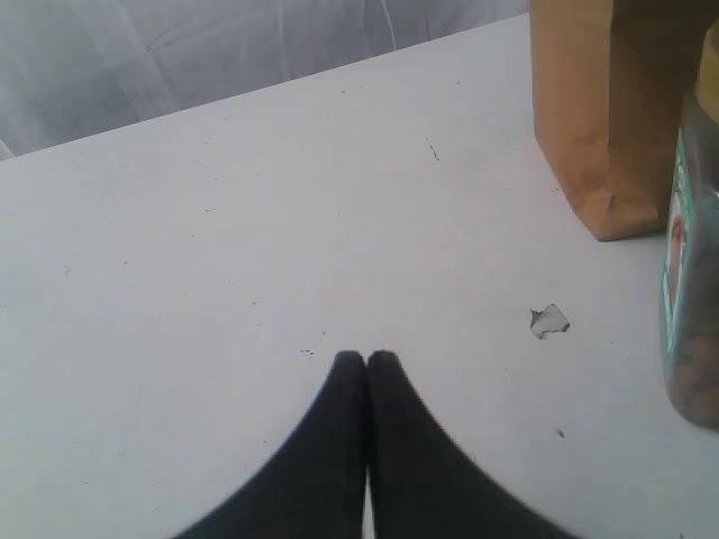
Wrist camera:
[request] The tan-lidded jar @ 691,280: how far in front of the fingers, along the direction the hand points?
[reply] About 79mm along the axis.
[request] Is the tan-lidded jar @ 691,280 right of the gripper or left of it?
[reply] Right, I think.
